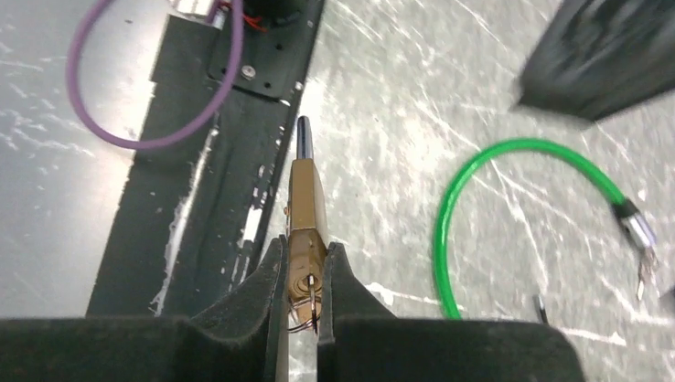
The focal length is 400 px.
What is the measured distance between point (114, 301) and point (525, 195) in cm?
42.1

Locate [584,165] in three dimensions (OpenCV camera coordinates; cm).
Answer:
(28.7, -2.9, 46.6)

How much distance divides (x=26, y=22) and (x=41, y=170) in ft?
0.41

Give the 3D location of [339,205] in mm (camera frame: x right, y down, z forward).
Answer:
(2, 14, 385)

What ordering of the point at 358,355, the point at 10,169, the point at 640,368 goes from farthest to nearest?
the point at 640,368
the point at 10,169
the point at 358,355

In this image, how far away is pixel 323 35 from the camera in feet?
1.32

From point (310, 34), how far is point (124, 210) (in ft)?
0.79

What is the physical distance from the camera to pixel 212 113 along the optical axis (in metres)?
0.36

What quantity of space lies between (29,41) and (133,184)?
14.6cm

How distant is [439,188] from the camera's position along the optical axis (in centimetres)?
41.6

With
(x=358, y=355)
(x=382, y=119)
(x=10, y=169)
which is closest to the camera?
(x=358, y=355)

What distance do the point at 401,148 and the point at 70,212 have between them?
304 mm

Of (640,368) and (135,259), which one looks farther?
(640,368)

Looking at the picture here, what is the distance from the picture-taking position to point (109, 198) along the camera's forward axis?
325mm

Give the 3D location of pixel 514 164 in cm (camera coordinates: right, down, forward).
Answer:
(19.7, -2.9, 44.6)

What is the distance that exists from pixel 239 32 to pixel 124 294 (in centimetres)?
24.1

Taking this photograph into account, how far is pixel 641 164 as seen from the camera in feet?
1.64

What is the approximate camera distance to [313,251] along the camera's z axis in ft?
0.42

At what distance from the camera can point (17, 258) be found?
0.30 metres

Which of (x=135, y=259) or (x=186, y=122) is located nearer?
(x=135, y=259)

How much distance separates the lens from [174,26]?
0.36 metres

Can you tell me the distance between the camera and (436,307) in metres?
0.40
